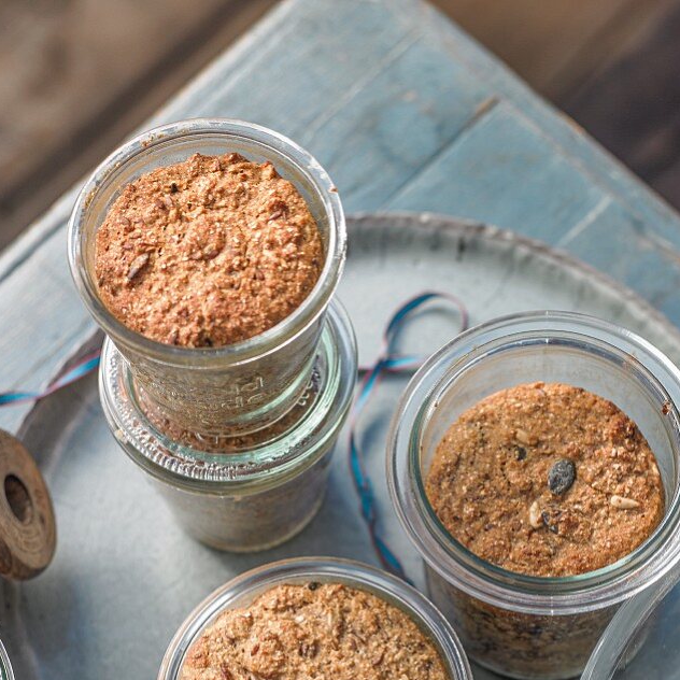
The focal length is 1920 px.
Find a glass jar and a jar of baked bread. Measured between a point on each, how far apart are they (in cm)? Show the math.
Glass jar: pixel (508, 596), depth ≈ 63.8 cm
Jar of baked bread: pixel (548, 483), depth ≈ 65.7 cm
Difference in the image plane ≈ 4.1 cm
Depth difference = 65.7 - 63.8 = 1.9 cm
Total distance = √(difference in the image plane² + depth difference²) = √(4.1² + 1.9²) = 4.5 cm
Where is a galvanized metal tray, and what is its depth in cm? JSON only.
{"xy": [164, 576], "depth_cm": 71.0}
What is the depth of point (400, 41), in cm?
77.3
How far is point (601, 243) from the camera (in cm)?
74.9
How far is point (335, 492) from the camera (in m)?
0.721
